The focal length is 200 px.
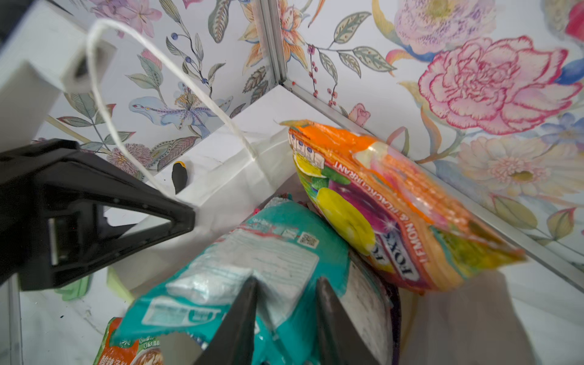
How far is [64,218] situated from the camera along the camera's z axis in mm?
114

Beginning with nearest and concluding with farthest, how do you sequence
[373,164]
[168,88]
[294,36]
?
[373,164] → [168,88] → [294,36]

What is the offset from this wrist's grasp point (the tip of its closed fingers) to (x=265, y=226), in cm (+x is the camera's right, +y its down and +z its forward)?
(-1.1, -1.8, 3.9)

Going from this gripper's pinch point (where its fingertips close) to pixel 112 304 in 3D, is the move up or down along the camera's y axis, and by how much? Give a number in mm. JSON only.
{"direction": "down", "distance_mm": 167}

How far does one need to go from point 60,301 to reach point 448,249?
1.944ft

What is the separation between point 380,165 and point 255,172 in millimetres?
95

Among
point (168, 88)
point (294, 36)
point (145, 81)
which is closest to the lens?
point (145, 81)

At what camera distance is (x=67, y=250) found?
119 mm

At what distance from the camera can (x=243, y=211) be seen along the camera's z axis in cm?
17.8

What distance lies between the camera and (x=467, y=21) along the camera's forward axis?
255 millimetres

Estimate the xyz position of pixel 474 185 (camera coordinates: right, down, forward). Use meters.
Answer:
(0.342, 0.021, 0.366)

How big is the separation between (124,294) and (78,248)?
38 mm

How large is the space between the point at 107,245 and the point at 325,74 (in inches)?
19.54

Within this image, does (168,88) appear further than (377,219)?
Yes

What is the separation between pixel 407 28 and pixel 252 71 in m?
0.386

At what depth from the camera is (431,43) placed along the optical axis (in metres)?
0.295

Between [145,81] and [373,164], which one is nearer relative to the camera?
[373,164]

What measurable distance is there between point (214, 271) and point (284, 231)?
4.7 cm

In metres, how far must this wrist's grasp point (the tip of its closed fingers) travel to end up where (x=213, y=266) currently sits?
0.035

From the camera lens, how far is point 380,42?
35.0cm

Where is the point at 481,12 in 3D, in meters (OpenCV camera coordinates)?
(0.234, -0.178, 0.242)

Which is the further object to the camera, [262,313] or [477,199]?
[477,199]

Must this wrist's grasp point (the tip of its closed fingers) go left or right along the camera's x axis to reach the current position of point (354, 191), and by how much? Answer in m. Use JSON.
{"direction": "right", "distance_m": 0.045}

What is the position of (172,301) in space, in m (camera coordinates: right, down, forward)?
(-0.050, 0.054, 0.091)

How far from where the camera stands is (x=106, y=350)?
318mm

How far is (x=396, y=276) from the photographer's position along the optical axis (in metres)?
0.127

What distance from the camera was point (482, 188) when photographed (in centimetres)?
35.9
